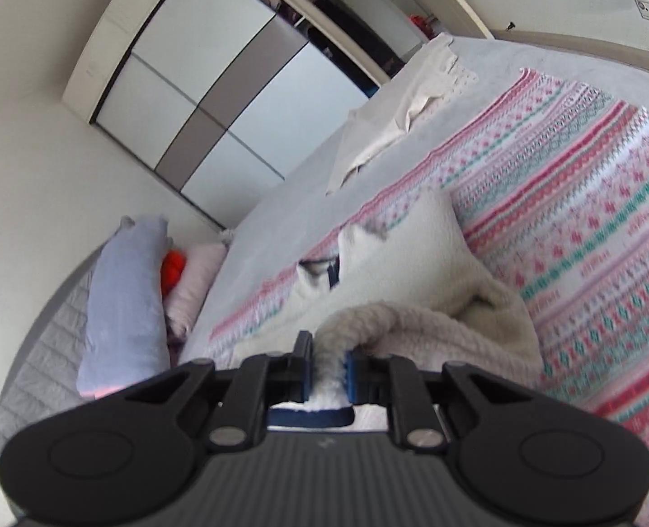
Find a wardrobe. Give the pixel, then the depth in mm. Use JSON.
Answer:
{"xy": [213, 105], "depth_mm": 2104}

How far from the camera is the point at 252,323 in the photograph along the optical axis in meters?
0.849

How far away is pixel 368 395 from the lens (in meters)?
0.093

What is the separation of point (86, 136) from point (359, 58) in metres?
2.206

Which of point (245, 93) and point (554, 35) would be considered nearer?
point (554, 35)

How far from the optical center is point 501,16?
131.6cm

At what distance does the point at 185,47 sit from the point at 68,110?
1.261 metres

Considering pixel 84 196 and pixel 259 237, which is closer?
pixel 259 237

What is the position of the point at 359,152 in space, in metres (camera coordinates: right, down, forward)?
(0.109, -0.348, 1.007)

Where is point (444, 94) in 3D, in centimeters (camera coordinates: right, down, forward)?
(32.4, -45.7, 78.6)

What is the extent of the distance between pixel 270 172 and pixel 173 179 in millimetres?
844

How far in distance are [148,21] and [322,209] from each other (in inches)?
83.48

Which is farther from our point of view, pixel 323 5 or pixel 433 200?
pixel 323 5

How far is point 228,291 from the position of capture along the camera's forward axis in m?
1.202

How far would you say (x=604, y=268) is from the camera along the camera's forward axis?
0.793 ft

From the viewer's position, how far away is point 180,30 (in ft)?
5.722

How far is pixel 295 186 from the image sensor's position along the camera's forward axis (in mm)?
1405

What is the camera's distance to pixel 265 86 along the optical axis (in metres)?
2.006
